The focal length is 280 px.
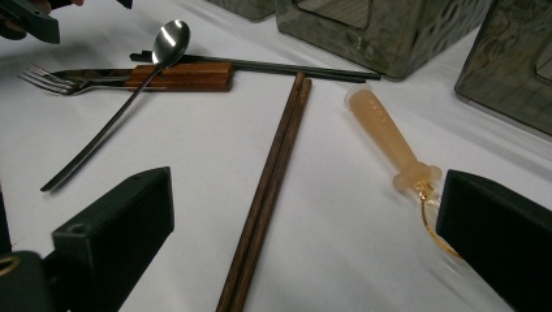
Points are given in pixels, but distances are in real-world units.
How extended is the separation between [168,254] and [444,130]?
7.09 inches

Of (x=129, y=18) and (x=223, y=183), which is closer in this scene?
(x=223, y=183)

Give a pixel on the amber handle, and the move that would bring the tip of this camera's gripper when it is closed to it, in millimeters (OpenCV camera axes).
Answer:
(384, 133), offset (57, -20, 59)

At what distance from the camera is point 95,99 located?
0.835ft

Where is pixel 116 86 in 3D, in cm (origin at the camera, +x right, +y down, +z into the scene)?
(-14.4, -6.3, 25.4)

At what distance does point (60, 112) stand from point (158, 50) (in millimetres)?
102

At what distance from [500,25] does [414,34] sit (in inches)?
1.89

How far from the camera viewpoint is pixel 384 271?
0.129 m

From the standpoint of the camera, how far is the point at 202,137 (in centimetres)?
20.4

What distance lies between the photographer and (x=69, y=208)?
176 millimetres

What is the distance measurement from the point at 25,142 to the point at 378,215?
0.270m

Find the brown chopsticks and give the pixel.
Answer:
(274, 176)

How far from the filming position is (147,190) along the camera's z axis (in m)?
0.072

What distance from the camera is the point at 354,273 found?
0.425 ft

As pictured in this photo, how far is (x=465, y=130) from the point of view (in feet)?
0.583

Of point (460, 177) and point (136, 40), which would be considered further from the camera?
point (136, 40)

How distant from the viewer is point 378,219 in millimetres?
146

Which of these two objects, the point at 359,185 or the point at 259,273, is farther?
the point at 359,185

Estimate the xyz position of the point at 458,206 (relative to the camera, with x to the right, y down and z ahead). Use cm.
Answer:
(5.4, 1.5, 8.2)
